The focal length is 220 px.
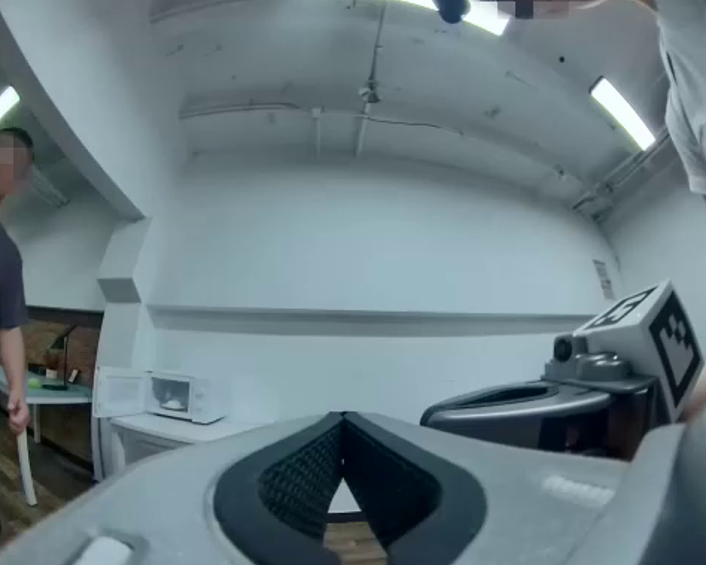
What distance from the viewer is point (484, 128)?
201.2 cm

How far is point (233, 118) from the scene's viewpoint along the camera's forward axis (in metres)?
1.729

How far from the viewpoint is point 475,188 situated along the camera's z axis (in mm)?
2258

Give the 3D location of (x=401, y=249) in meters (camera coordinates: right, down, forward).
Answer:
(0.386, -0.265, 1.777)

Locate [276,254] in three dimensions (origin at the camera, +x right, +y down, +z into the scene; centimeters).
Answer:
(-56.6, -21.5, 161.3)

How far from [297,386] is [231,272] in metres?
0.945

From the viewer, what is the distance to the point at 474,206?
6.998 feet

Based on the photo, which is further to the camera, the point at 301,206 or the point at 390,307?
the point at 301,206

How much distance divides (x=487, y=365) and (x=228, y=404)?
1984mm

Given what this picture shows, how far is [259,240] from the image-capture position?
1641mm

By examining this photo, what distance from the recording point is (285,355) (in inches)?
58.33

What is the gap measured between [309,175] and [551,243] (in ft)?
9.157

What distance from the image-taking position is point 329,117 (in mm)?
1823

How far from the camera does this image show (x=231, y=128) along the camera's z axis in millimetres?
1825

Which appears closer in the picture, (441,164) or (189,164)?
(189,164)

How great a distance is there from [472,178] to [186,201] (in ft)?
9.699

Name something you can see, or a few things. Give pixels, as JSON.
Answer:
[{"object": "microwave", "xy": [179, 398]}]

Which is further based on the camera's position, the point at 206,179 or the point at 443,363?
the point at 206,179
